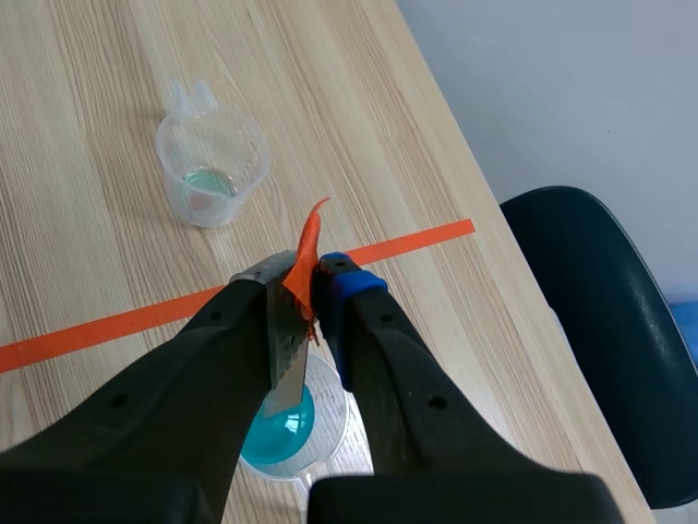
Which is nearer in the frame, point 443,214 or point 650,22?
point 443,214

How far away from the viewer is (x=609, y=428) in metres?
0.580

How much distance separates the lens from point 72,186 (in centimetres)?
39.2

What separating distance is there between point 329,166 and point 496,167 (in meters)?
0.845

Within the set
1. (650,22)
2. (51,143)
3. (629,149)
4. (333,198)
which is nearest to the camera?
(51,143)

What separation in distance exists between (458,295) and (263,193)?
0.863ft

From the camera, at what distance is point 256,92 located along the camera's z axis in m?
0.513

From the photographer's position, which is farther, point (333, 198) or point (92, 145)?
point (333, 198)

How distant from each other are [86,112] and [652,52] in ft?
3.235

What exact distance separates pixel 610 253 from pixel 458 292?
236mm

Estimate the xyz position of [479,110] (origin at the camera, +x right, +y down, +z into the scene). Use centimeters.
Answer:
(31.4, -37.9, 108.0)

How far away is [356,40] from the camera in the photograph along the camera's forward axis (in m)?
0.615

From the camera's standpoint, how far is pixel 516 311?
55.8 cm

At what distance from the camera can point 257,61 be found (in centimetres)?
53.0

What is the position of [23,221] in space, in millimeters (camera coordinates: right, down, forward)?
(-289, -34, 366)

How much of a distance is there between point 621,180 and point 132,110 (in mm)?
1138

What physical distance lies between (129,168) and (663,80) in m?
1.004

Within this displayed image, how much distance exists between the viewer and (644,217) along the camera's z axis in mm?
1182

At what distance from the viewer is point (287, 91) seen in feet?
1.746

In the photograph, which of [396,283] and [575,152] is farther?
[575,152]

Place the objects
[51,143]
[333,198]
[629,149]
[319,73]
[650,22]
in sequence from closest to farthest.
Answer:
[51,143] → [333,198] → [319,73] → [650,22] → [629,149]

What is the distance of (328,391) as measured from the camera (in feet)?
1.357

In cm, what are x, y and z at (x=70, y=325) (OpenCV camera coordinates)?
(-23.8, 5.5, 35.2)
